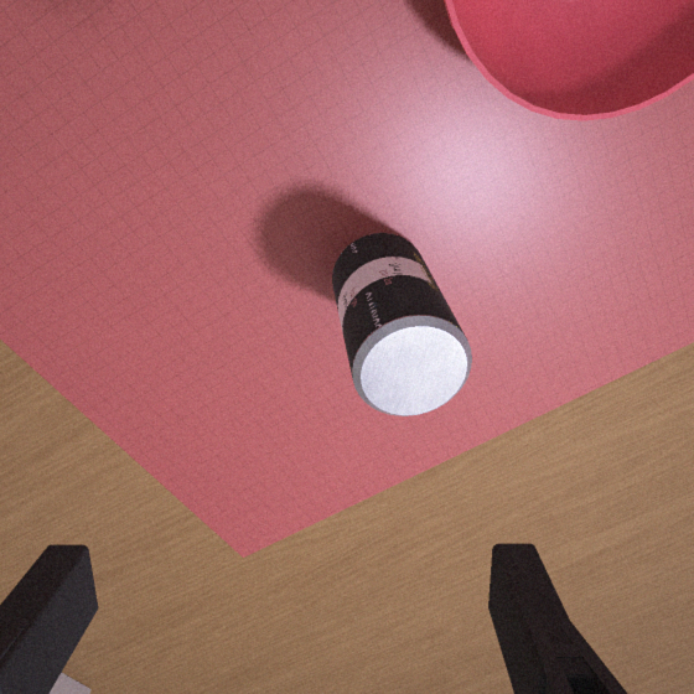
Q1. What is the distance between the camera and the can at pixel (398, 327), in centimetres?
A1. 29.9 centimetres.

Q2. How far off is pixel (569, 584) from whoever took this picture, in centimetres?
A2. 178.7 centimetres.

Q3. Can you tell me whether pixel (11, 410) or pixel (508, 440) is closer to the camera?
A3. Pixel (11, 410).

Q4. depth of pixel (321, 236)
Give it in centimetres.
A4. 39.6 centimetres.

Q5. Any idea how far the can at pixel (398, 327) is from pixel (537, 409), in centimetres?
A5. 25.5 centimetres.

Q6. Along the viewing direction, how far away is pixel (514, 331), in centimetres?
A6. 45.7 centimetres.

